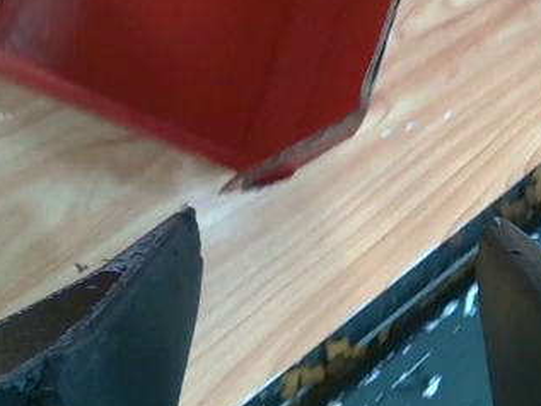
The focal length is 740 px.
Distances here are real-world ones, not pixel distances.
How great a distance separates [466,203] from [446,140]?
25mm

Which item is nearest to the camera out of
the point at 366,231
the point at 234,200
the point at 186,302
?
the point at 186,302

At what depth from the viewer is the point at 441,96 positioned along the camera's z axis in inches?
10.18

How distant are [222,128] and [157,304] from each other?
0.370 ft

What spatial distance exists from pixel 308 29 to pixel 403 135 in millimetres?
58

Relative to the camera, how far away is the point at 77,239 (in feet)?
0.668

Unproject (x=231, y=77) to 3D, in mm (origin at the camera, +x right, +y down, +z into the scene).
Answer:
(-11, -37, 220)

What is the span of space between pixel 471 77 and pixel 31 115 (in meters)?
0.154

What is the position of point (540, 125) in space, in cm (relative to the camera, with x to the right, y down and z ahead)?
(10.7, -3.1, 28.3)

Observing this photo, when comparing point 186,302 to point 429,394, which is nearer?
point 186,302

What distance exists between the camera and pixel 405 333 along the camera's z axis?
262 millimetres

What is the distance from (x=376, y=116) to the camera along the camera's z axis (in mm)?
246

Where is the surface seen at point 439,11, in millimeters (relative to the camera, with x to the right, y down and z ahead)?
(61, -69, 256)

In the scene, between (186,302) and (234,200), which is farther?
(234,200)

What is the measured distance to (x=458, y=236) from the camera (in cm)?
26.9

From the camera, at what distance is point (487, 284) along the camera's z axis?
0.436 feet

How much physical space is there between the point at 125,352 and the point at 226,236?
127 mm

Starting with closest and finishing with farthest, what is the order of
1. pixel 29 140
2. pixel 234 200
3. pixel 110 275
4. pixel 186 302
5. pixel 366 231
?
pixel 110 275
pixel 186 302
pixel 29 140
pixel 234 200
pixel 366 231

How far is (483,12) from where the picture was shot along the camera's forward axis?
0.266 metres

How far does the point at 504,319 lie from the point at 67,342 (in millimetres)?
68

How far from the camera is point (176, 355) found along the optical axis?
0.128 m

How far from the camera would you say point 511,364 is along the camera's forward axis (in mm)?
114
